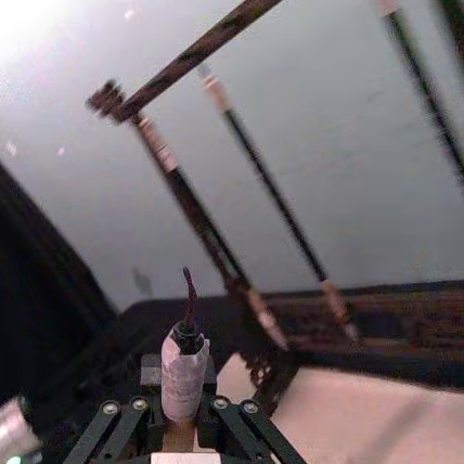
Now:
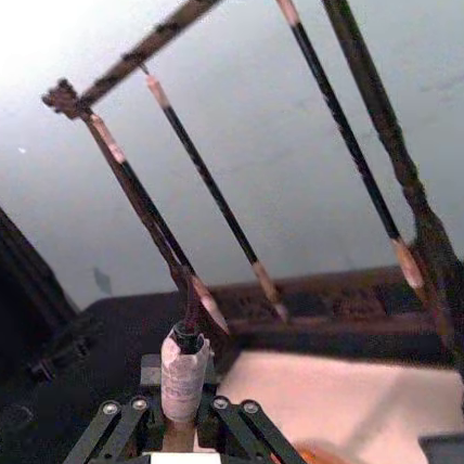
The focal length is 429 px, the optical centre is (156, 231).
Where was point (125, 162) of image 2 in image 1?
[176, 168]
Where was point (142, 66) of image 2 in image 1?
[199, 66]
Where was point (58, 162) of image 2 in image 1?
[98, 163]
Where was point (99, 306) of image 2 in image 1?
[139, 308]
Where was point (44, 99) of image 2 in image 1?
[90, 101]
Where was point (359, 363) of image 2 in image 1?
[441, 392]
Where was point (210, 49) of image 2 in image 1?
[267, 42]
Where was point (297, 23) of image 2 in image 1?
[395, 12]
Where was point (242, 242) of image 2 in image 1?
[310, 257]
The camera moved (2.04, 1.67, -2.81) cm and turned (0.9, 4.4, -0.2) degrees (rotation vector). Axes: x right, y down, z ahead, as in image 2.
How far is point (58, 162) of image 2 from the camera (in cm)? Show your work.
Match in image 1: (98, 163)
Lens distortion: small
Corrected for the turn = (98, 163) rotated by (-0.9, -4.4, 0.2) degrees = (64, 169)
Disparity in y = 169 − 162 = 7 px, too small to triangulate
Depth ≈ 79.1 cm
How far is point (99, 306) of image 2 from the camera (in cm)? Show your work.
Match in image 1: (139, 308)
Lens distortion: small
Corrected for the turn = (139, 308) rotated by (-0.9, -4.4, 0.2) degrees = (105, 315)
Disparity in y = 315 − 306 = 9 px, too small to triangulate
Depth ≈ 96.6 cm
